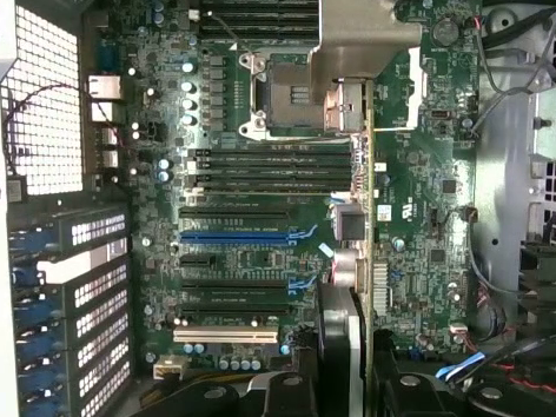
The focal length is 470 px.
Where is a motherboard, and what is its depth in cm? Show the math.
Location: (247, 218)
Edge pixels: (126, 178), (472, 169)
Size in the image = sqrt((472 - 126)**2 + (178 - 169)**2) = 346 px
True size ~ 28.6 cm
Distance from the camera = focal length * true size / size in the image = 470 * 28.6 / 346 = 38.8 cm
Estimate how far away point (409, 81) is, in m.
0.376
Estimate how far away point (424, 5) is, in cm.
36.9
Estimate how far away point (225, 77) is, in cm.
37.2
